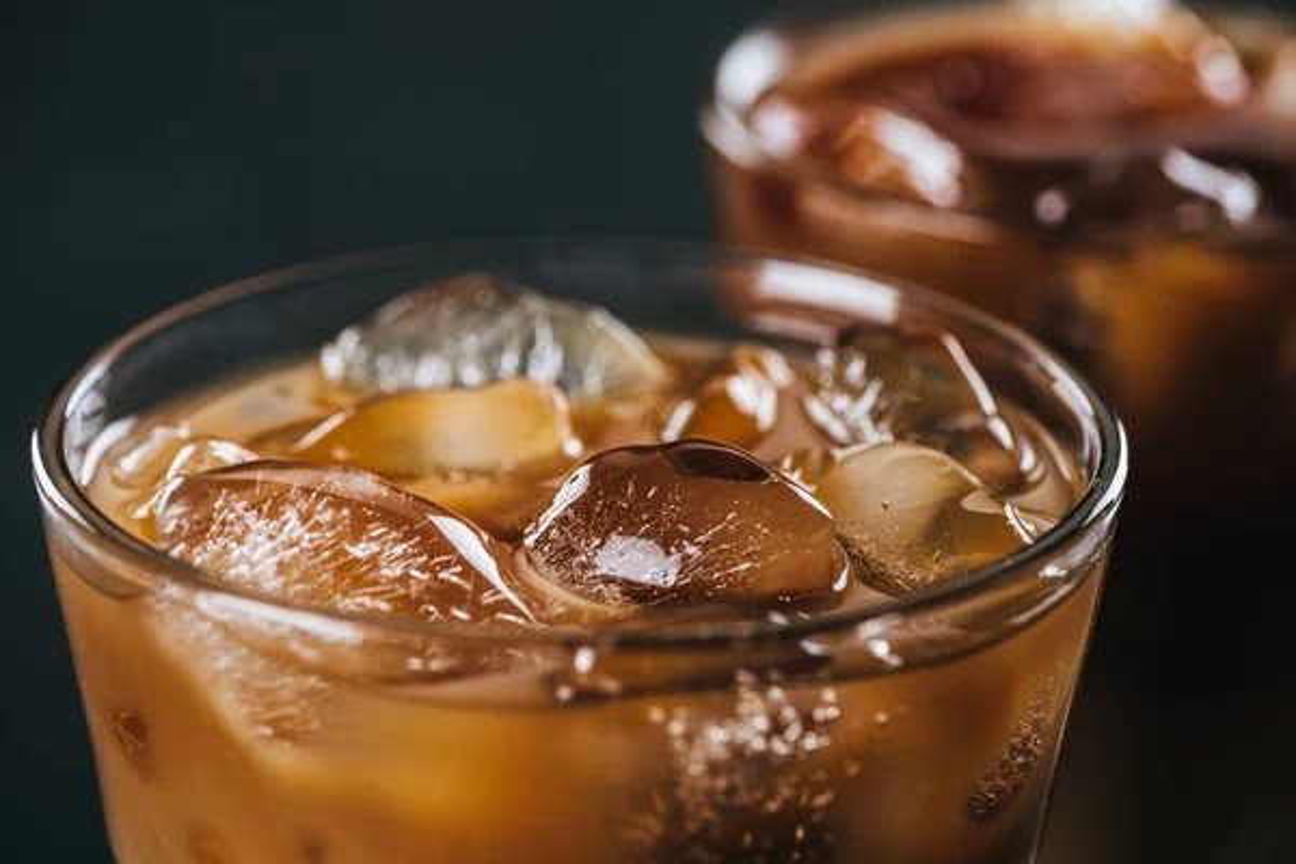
Compute the depth of the ice cube located at [338, 545] in camera coordinates. I need it in millimetres.
243 mm
